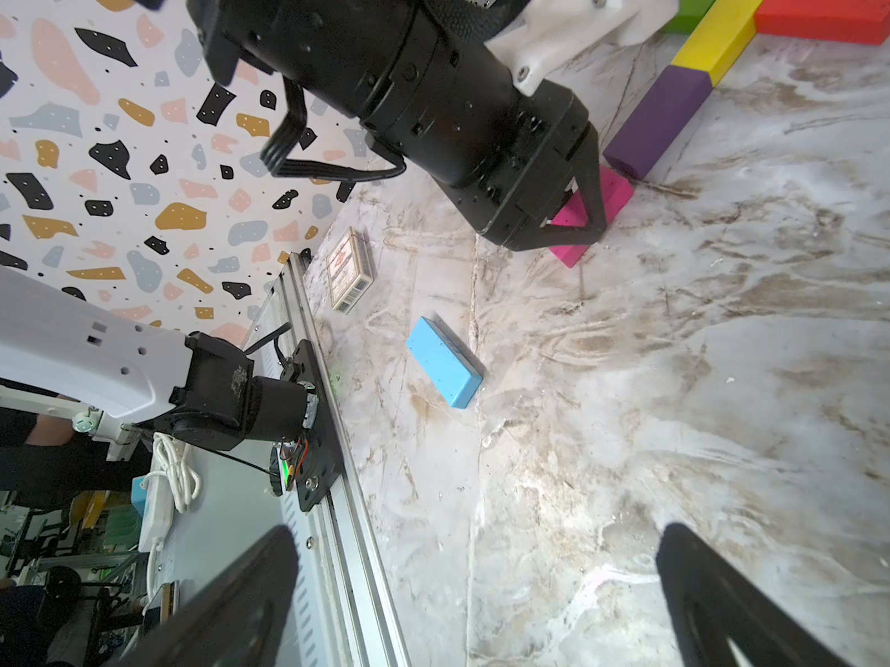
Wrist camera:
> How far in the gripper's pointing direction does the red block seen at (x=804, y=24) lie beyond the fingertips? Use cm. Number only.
17.7
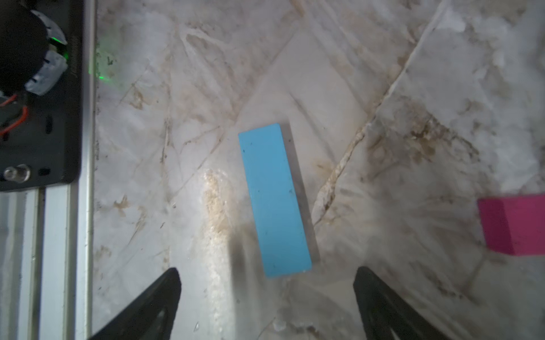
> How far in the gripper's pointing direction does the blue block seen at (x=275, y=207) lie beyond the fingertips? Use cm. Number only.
3.2
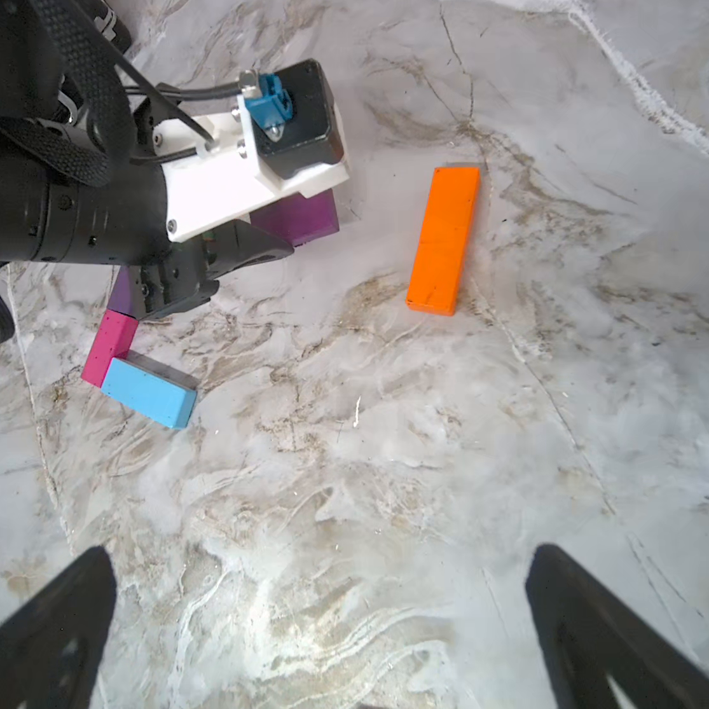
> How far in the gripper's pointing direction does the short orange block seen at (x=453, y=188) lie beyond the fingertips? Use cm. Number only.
21.7
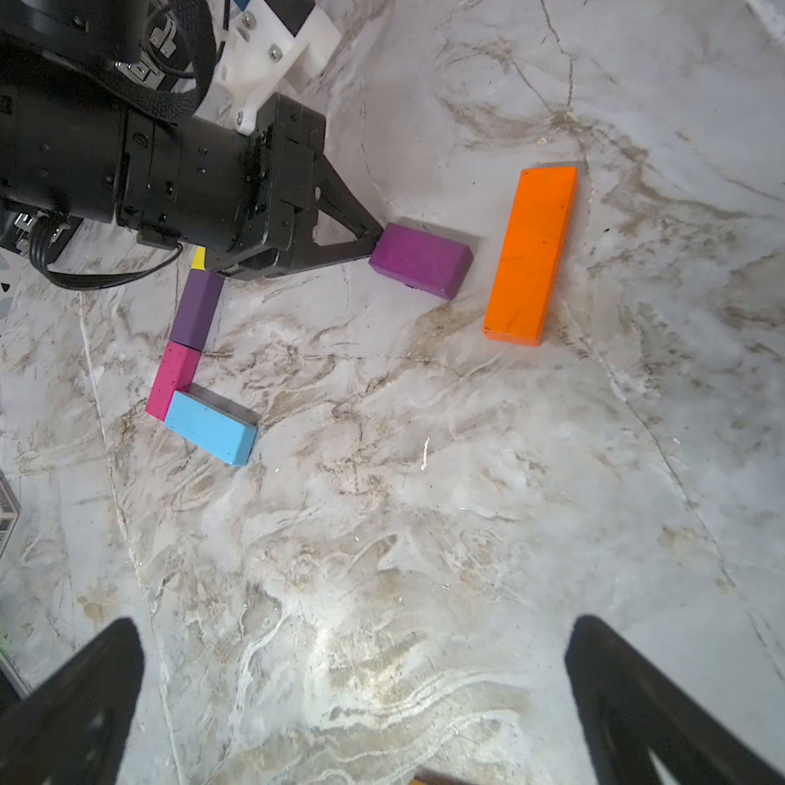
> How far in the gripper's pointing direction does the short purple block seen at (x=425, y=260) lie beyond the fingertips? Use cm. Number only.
20.4
